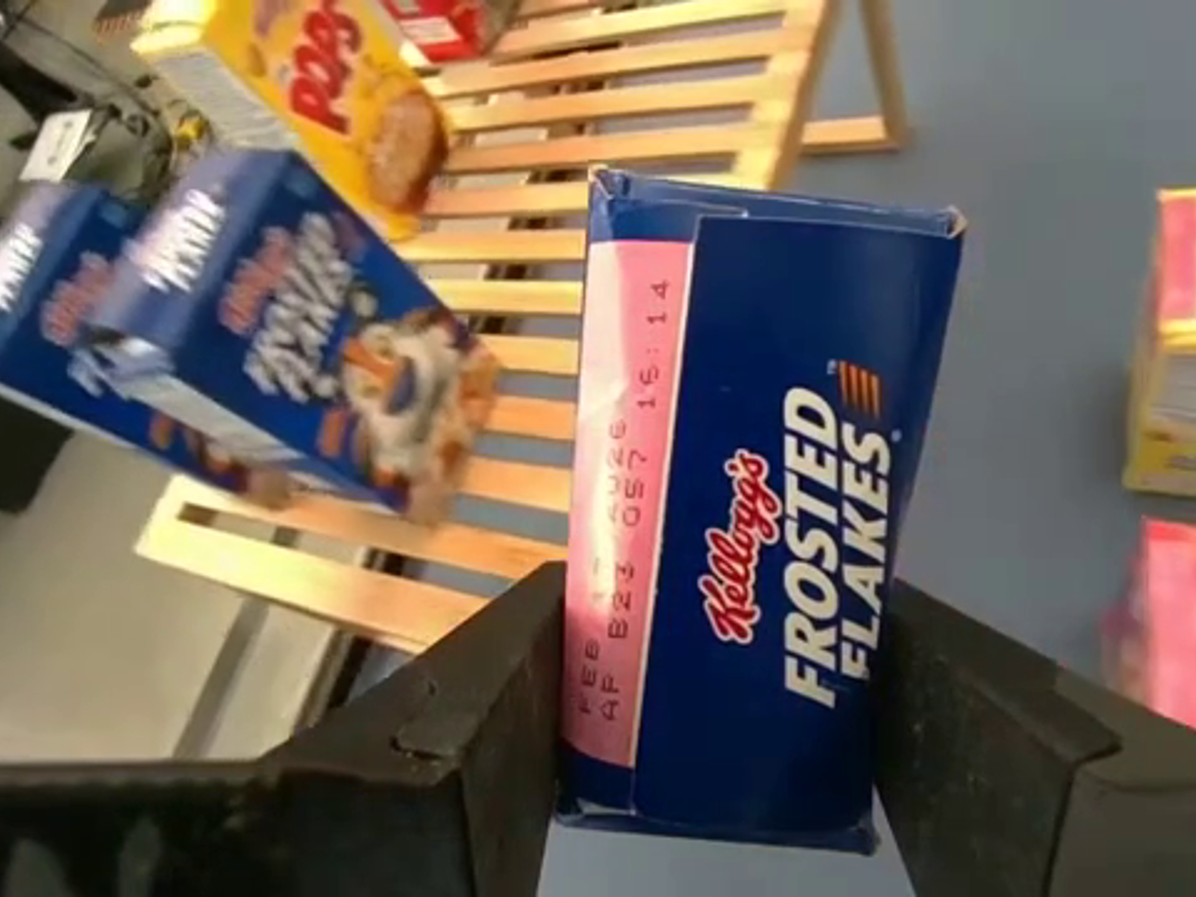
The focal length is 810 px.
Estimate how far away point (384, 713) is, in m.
0.065
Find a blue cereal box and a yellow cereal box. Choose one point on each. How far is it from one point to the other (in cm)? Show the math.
Blue cereal box: at (768, 297), depth ≈ 8.1 cm
Yellow cereal box: at (287, 66), depth ≈ 32.0 cm
Offset across the image ≈ 20.7 cm
Depth offset = 32.0 − 8.1 = 23.9 cm
Total distance = √(offset across the image² + depth offset²) = √(20.7² + 23.9²) = 31.6 cm
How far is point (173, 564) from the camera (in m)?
0.351
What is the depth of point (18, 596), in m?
2.176
